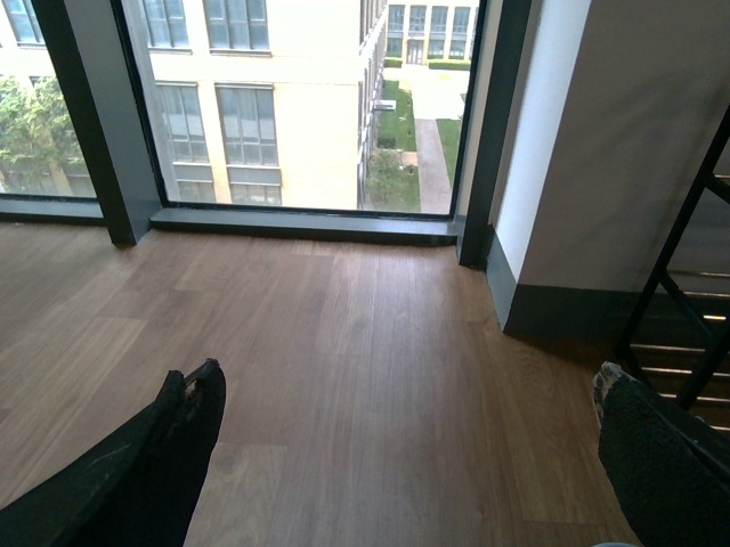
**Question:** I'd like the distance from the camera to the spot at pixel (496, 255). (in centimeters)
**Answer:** 93.2 cm

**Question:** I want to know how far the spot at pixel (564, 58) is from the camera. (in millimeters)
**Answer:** 633 mm

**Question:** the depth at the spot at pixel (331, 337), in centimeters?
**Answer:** 83.5 cm

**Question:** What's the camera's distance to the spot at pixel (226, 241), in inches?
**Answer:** 45.5 in

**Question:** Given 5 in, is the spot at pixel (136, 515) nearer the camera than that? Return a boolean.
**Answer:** True

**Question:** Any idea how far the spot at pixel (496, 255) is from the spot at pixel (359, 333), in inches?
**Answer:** 12.9 in

